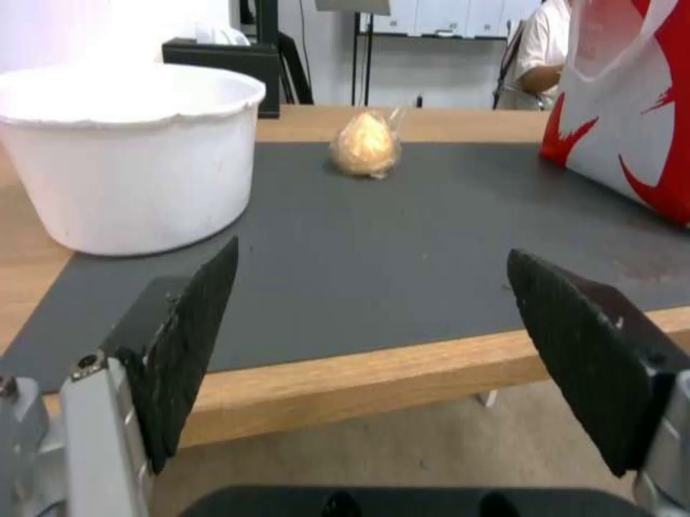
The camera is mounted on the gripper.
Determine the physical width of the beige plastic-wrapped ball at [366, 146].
I'd say 9.1 cm.
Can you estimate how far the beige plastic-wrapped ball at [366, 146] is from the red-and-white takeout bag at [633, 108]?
Roughly 32.5 cm in a straight line.
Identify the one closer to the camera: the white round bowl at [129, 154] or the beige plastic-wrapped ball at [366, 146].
Going with the white round bowl.
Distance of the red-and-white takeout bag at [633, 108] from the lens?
Roughly 41.9 cm from the viewpoint.
